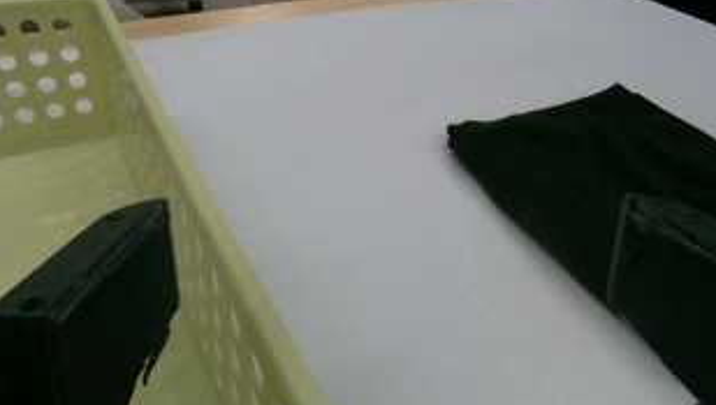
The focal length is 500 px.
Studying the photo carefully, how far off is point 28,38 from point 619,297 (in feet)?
0.93

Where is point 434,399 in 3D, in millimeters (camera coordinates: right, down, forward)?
(29, 74, 193)

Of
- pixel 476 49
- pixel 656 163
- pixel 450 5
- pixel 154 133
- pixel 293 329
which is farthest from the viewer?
pixel 450 5

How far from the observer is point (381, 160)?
12.03 inches

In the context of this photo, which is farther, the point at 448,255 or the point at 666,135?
the point at 666,135

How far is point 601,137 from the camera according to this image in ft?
1.03

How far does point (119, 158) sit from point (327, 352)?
0.17m

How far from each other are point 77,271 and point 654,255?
8.7 centimetres

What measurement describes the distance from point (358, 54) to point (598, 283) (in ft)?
0.87

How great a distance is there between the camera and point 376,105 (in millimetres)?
356

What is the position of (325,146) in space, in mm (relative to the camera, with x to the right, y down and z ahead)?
(-20, -35, 312)

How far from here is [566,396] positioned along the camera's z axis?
0.20 m

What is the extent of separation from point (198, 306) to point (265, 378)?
6.7 cm

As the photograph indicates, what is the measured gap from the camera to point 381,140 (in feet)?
1.06

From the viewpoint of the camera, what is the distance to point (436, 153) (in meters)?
0.32

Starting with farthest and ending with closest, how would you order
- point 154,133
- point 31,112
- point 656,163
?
point 656,163, point 31,112, point 154,133

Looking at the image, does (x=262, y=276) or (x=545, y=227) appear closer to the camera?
(x=262, y=276)

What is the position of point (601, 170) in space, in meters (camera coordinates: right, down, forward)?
(0.142, -0.019, 0.299)

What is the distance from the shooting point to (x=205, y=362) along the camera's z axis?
0.19 m

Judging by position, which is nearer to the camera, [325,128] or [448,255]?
[448,255]

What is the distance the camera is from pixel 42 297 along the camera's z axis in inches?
2.41

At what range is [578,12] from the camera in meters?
0.54

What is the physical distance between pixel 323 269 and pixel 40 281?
0.17 m
